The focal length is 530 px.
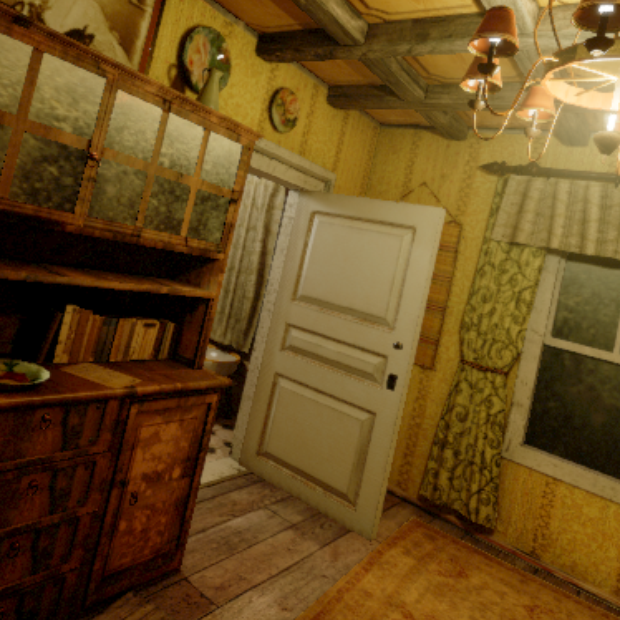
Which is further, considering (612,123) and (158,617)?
(158,617)

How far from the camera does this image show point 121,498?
7.72 feet

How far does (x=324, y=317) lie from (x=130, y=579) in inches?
75.1

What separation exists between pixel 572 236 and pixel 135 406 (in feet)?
9.56

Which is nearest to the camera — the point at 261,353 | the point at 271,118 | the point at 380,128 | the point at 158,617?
the point at 158,617

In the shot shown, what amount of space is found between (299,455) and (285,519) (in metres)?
0.42

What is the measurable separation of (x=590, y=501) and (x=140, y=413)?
2916mm

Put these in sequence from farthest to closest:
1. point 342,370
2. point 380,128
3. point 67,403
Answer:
point 380,128
point 342,370
point 67,403

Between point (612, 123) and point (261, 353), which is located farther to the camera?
point (261, 353)

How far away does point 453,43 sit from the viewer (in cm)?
245

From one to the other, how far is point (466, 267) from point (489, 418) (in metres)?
1.08

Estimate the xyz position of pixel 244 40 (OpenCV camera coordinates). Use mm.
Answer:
(-397, -1638, 2989)

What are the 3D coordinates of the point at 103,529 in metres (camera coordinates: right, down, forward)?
(-0.85, 0.88, 2.29)

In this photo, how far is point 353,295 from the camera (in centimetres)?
364

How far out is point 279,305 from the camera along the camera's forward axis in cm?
398

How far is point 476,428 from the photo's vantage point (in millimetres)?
3934

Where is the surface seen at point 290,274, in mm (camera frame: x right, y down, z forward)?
(-148, -285, 3931)

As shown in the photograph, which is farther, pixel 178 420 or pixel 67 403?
pixel 178 420

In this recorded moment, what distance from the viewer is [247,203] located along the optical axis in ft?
17.1

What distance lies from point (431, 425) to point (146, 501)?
2.39 m

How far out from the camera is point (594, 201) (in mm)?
3491

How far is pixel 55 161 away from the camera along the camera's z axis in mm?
1771

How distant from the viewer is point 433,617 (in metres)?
2.98
